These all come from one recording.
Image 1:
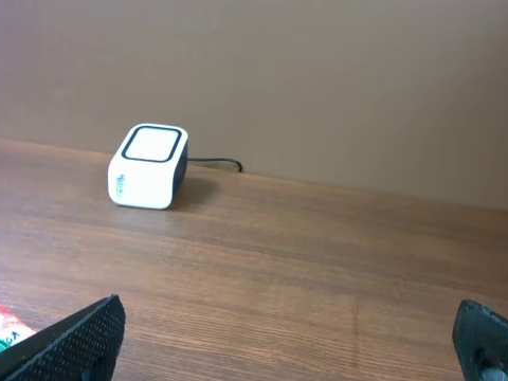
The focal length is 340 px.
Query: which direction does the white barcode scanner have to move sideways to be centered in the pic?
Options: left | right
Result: right
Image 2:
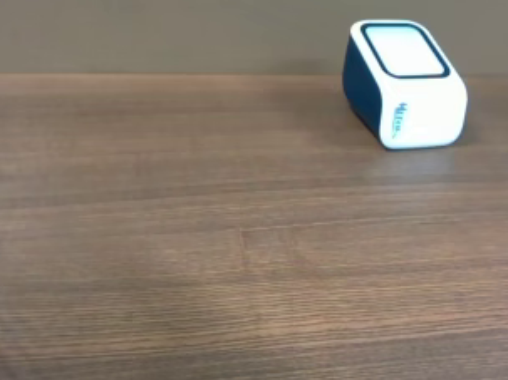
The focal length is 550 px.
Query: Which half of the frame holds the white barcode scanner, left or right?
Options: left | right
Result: right
